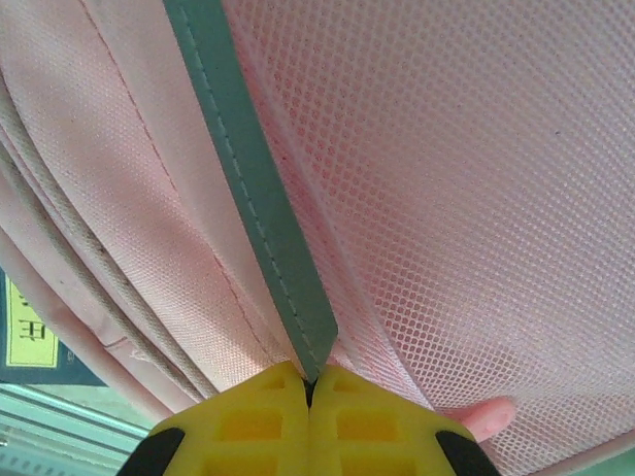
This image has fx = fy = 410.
**what is distance of point (x=172, y=428) to the camera
Tell me briefly.**
2.5 inches.

**Say how far point (x=308, y=78) is from point (x=386, y=40). Tell me briefly.**
Roughly 0.7 inches in a straight line.

**From where this photo was taken, how far away is point (x=386, y=40)? Tell me briefly.**
Estimated at 3.4 inches.

**Point (x=412, y=305) is how far from the camera? Tell me briefly.**
4.3 inches.

**Estimate the distance from the camera to point (x=25, y=411). Answer in a sentence.**
The camera is 13.5 inches from point (x=25, y=411).

**What's the camera depth reading for point (x=442, y=338)? Answer in a sentence.**
I'd estimate 4.5 inches.

